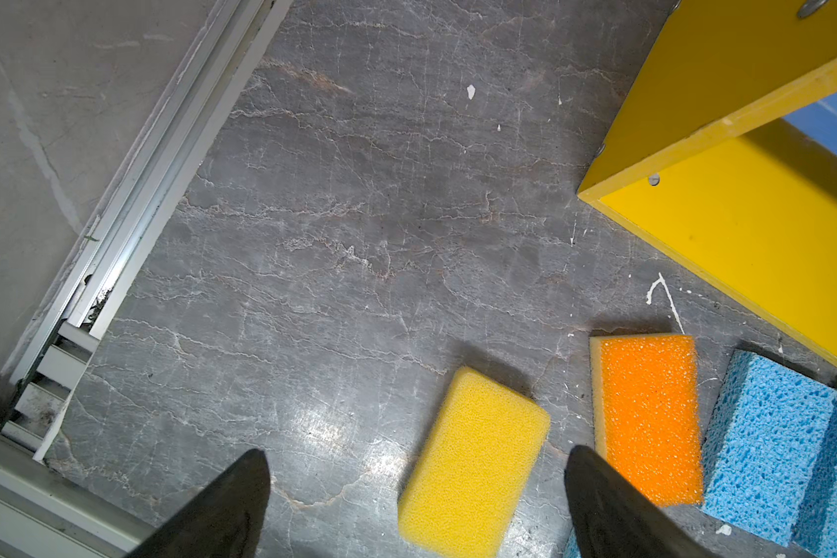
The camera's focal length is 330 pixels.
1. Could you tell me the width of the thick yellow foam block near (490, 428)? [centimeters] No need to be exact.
around 7 cm
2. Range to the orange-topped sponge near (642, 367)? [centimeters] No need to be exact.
around 24 cm
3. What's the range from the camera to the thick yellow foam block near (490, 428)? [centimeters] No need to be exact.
around 23 cm
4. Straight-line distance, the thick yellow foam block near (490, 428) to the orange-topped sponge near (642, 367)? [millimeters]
around 118 mm
